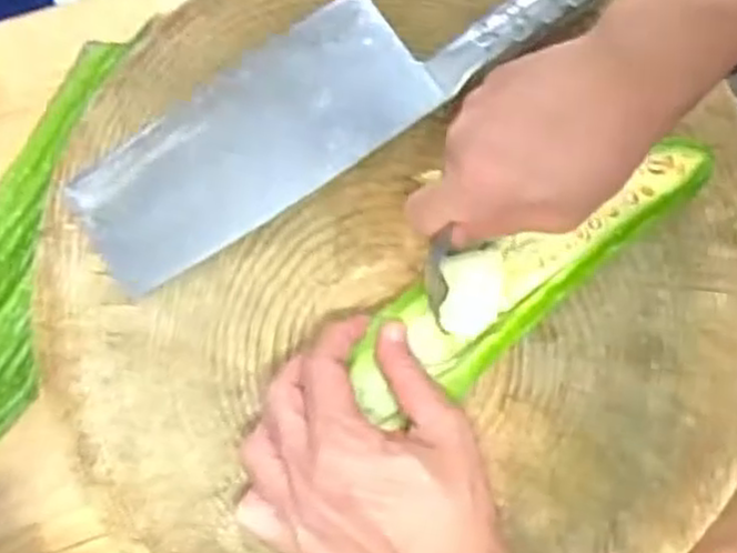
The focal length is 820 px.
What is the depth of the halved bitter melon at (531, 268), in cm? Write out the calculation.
Edge pixels: (370, 422), (685, 142)
True span ≈ 21.8 cm
Span in pixels = sqrt((685 - 370)^2 + (422 - 142)^2) = 421 px
Depth = focal length * true span / span in pixels = 820 * 21.8 / 421 = 42.5 cm
